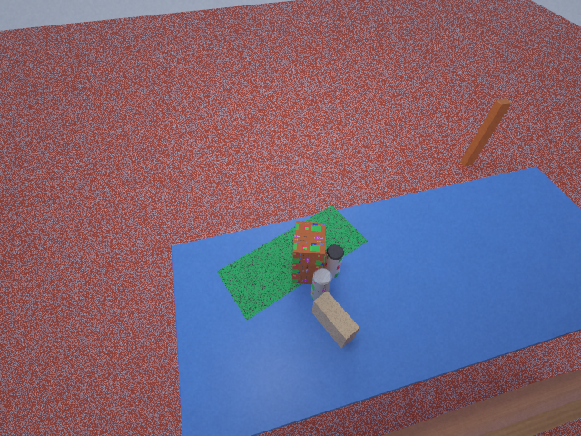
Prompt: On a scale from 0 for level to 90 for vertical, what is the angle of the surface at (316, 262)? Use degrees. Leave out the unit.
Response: 90

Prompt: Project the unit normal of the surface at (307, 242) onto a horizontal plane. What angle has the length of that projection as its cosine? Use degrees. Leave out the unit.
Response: 90

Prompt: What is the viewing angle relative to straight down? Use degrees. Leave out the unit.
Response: 37

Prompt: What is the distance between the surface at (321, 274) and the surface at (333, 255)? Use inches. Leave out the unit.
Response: 2.9

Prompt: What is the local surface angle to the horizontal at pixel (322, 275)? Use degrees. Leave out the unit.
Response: 0

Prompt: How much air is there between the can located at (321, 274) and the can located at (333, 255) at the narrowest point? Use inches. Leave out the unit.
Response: 1.5

